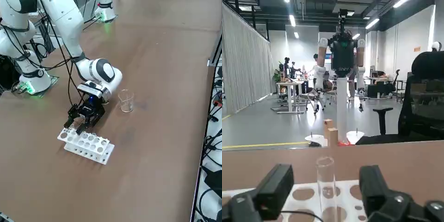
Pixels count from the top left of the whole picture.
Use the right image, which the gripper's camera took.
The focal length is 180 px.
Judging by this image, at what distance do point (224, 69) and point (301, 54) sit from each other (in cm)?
317.0

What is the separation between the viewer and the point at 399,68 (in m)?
6.812

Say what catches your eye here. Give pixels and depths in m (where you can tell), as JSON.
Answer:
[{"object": "office chair", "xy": [434, 101], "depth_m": 1.374}, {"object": "rack", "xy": [346, 196], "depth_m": 0.183}, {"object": "clear test tube", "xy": [326, 193]}]

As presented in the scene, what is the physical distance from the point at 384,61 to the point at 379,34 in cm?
103.1

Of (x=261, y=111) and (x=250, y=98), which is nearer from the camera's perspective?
(x=261, y=111)

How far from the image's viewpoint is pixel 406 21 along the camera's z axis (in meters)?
6.432

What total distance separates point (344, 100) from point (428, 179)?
5.693 feet

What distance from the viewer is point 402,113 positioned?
1.566 m

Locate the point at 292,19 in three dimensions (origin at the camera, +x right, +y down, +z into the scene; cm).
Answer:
(-146.1, -327.0, 644.6)

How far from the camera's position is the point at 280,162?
450 mm

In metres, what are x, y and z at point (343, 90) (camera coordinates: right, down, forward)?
(0.120, -0.230, 2.051)

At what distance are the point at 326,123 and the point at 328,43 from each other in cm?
93.8

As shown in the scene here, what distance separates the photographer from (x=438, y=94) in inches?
53.25

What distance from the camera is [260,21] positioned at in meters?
6.664

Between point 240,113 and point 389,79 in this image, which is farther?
point 389,79

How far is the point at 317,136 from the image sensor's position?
243.2cm

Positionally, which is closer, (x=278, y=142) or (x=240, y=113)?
(x=278, y=142)

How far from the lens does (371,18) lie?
22.094 feet
